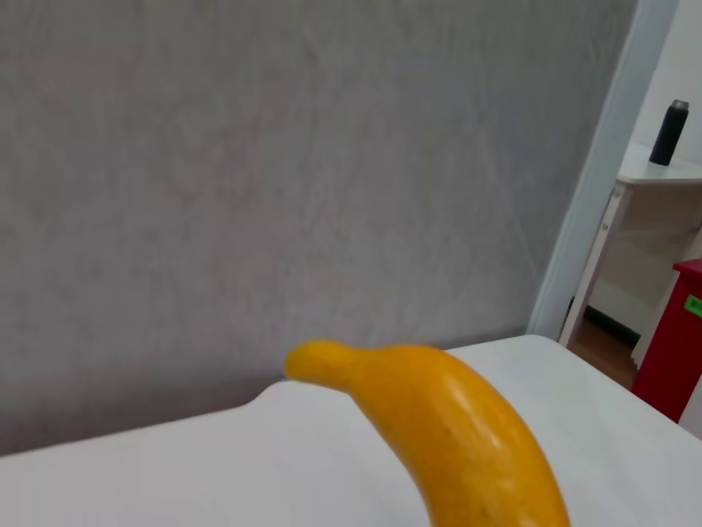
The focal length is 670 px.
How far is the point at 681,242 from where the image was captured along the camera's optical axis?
8.020ft

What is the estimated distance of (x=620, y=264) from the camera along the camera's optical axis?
264.1 centimetres

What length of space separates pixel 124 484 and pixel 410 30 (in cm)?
43.1

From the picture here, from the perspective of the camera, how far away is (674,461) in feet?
2.13

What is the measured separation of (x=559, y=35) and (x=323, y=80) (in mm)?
271

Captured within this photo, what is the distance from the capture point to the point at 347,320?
2.256 ft

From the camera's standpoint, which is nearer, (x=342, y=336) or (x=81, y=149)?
(x=81, y=149)

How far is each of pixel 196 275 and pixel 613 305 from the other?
245.2 centimetres

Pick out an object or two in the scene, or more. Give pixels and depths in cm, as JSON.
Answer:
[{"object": "dark bottle", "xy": [668, 132], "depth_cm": 213.8}]

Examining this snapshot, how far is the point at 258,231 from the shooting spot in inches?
22.80

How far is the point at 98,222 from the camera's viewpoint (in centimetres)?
50.1

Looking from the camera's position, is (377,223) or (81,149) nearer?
(81,149)

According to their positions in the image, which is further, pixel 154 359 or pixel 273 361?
pixel 273 361

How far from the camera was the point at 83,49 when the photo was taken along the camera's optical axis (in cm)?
44.4

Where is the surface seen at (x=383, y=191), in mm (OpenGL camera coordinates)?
(38, 71, -634)

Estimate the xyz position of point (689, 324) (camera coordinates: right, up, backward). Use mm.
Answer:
(927, -156, -1811)

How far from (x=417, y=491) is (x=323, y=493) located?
0.08 m

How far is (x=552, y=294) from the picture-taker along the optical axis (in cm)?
86.1
